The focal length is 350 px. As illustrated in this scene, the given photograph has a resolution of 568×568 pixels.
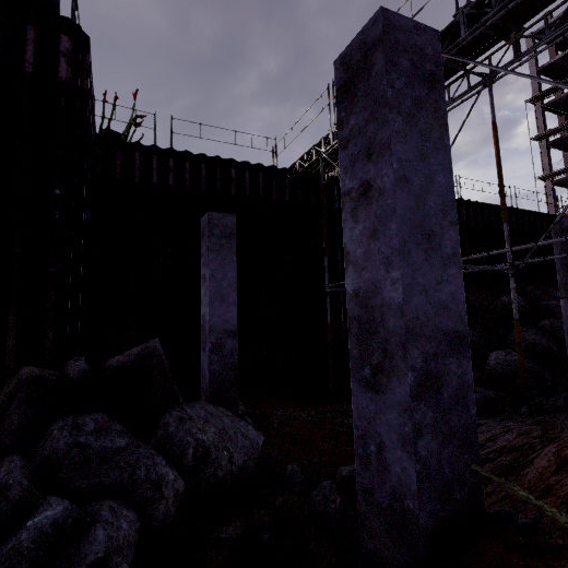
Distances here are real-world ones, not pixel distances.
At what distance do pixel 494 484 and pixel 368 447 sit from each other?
245cm

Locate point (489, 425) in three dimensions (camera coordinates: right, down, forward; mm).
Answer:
(3284, 2269, 5904)

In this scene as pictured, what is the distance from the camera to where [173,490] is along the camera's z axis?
300 cm

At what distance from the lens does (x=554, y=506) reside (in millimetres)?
2847

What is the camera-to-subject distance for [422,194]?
2609 millimetres

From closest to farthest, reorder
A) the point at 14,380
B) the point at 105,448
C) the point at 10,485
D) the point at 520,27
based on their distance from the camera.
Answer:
the point at 10,485 < the point at 105,448 < the point at 14,380 < the point at 520,27

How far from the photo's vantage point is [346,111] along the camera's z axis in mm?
2998

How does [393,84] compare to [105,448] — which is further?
[105,448]

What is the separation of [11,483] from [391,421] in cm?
267

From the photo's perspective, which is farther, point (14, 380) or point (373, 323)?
point (14, 380)

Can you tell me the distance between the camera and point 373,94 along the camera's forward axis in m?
2.71

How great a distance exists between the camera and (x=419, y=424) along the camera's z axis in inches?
92.2

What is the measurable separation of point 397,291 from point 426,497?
4.32ft

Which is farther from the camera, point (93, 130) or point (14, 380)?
point (93, 130)

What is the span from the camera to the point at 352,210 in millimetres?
2901

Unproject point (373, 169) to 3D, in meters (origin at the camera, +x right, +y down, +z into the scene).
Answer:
(0.66, -0.86, 2.69)

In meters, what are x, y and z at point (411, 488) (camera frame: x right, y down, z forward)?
(0.80, 1.30, 2.31)

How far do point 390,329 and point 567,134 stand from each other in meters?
44.1

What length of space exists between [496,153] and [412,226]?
20.7 feet

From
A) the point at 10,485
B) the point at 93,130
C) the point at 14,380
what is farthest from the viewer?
the point at 93,130

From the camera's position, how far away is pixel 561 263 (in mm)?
7368

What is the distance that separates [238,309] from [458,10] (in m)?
8.65

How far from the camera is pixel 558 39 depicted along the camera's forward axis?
6.48 m
